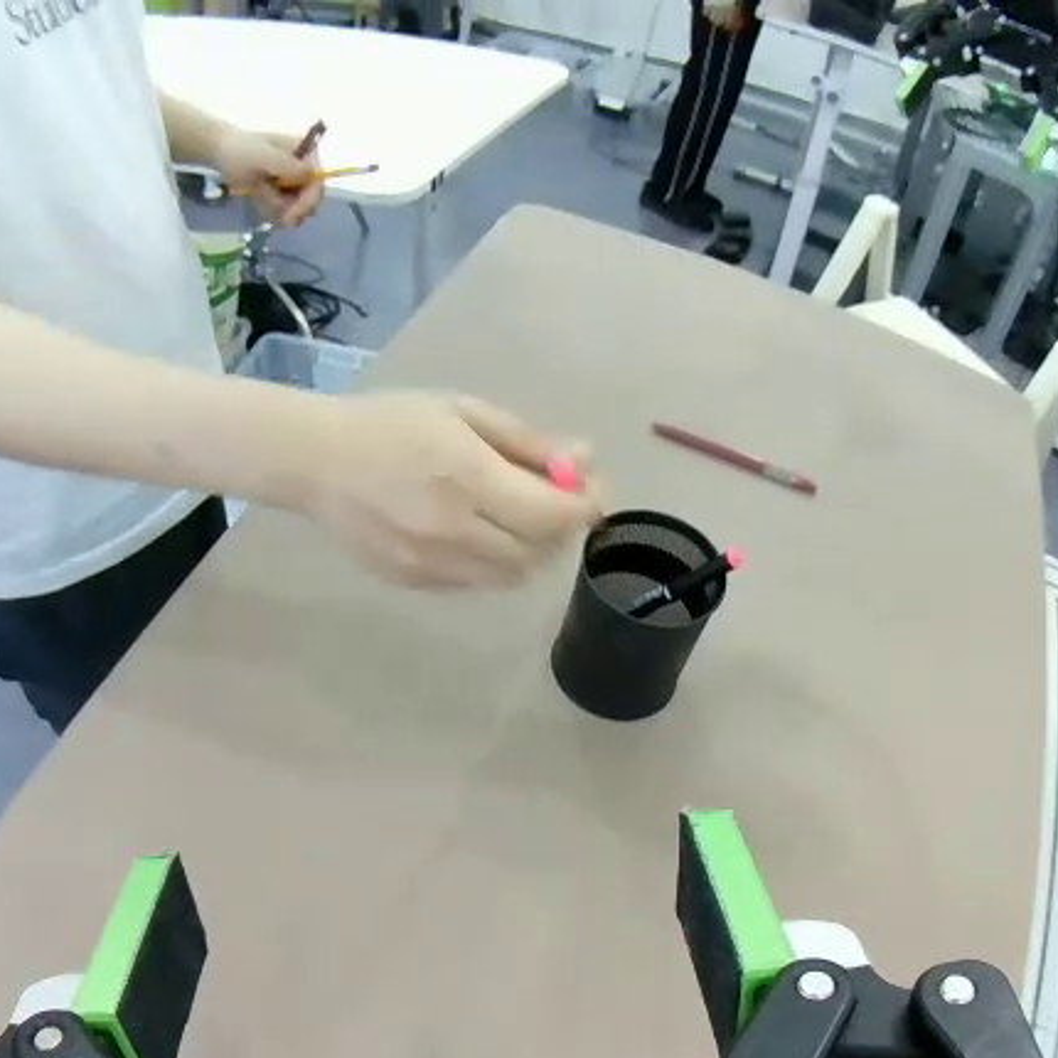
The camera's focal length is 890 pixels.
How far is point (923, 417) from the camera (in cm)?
74.1
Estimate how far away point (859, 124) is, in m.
3.259
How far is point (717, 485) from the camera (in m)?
0.662
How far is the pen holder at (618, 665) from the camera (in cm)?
53.6
